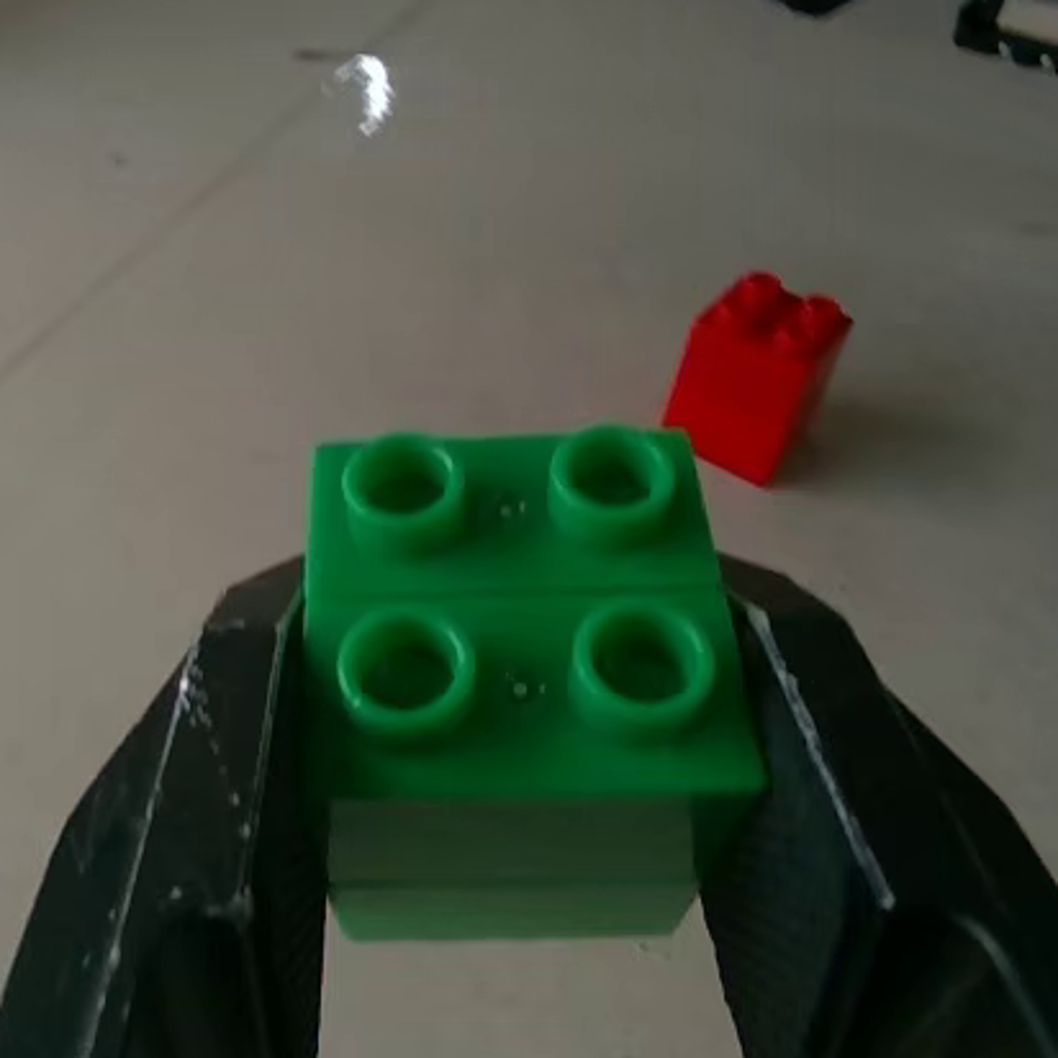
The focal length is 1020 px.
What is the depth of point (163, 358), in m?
0.283
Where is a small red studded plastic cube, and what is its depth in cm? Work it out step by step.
Location: (766, 342)
Edges: (714, 464), (786, 290)
Size in the image = √((786 - 714)² + (464 - 290)²) = 188 px
Real size ≈ 4.4 cm
Distance from the camera = focal length · real size / size in the image = 1020 · 4.4 / 188 = 23.9 cm
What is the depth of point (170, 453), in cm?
25.5
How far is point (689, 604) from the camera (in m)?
0.077
